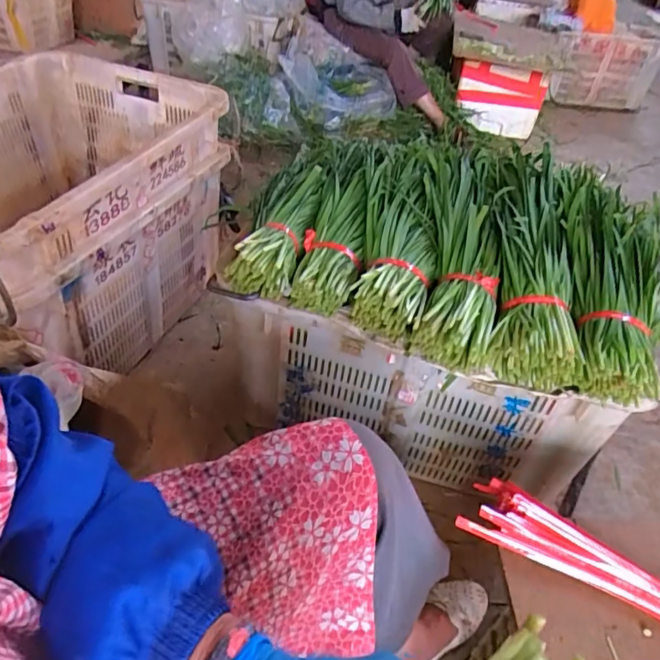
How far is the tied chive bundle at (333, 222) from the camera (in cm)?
83.8
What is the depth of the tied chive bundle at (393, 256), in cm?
79.8
